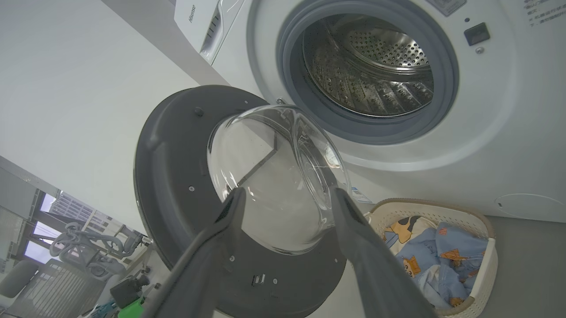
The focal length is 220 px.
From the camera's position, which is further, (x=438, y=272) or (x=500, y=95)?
(x=438, y=272)

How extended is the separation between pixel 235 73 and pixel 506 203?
63.3 centimetres

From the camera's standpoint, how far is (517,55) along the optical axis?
8.77 inches

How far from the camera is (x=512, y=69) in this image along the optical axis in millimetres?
239

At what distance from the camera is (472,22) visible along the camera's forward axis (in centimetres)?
22.8

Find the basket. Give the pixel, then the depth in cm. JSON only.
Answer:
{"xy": [485, 264], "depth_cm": 33.4}

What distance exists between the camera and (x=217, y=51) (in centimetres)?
49.1

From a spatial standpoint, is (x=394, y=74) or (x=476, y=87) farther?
(x=394, y=74)

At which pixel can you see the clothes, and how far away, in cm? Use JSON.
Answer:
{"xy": [450, 252], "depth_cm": 42.8}

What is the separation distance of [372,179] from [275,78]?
1.229 ft

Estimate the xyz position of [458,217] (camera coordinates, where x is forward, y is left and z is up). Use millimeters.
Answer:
(443, -374, -122)

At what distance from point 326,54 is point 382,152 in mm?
301

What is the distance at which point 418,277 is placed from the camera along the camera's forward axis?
0.457m

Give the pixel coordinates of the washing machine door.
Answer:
[177,172]

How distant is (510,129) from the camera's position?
285 mm

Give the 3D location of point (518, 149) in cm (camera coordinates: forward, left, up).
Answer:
(30.2, -35.0, 1.5)

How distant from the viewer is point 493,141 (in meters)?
0.313

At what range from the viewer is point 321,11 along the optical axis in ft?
1.002

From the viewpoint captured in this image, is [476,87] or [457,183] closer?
[476,87]

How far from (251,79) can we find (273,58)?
9.0 centimetres
